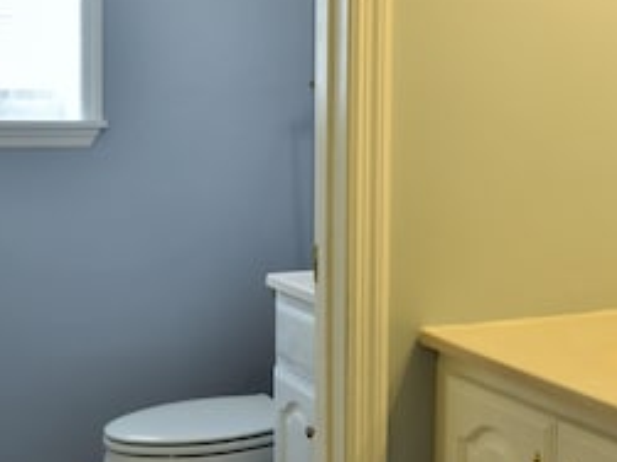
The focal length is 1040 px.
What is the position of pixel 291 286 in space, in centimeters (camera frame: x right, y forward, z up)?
(-3, 236, -12)

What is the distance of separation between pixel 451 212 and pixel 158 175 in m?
1.67

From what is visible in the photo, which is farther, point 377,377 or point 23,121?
point 23,121

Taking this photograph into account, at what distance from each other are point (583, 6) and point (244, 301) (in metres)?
1.84

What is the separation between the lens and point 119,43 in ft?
10.3

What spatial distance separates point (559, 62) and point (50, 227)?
1.82m

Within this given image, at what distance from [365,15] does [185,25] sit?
5.54 ft

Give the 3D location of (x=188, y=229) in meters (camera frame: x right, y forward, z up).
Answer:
(-0.36, 3.29, 0.01)

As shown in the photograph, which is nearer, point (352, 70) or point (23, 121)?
point (352, 70)

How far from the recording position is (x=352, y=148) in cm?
163

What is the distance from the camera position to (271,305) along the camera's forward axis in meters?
3.42

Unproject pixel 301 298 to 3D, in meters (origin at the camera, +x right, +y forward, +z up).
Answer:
(-0.01, 2.32, -0.15)

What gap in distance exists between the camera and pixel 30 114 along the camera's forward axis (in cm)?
313

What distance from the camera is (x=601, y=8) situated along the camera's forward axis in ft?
5.88

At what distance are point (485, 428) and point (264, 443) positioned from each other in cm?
119

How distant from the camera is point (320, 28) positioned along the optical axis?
168 cm

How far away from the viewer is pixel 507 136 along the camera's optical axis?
1.74 m

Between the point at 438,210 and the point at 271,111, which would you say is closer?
the point at 438,210

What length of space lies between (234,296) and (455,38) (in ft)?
5.97

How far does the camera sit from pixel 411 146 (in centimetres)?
167

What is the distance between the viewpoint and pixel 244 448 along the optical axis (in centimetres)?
268
